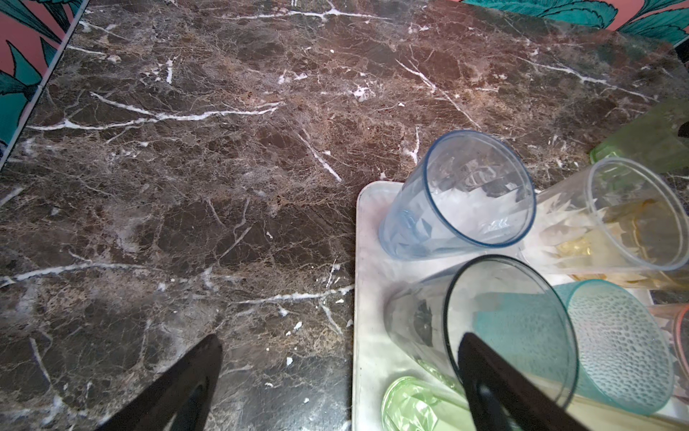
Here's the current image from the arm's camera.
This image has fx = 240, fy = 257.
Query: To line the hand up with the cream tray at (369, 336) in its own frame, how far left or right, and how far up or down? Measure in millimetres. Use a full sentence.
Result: The in-plane displacement from the gripper axis to the cream tray at (369, 336) amounts to 35 mm right and 140 mm down.
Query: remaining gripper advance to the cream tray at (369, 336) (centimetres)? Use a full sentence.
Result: Projected onto the approach axis, the distance from the fingertips to the cream tray at (369, 336) comes to 11.0 cm.
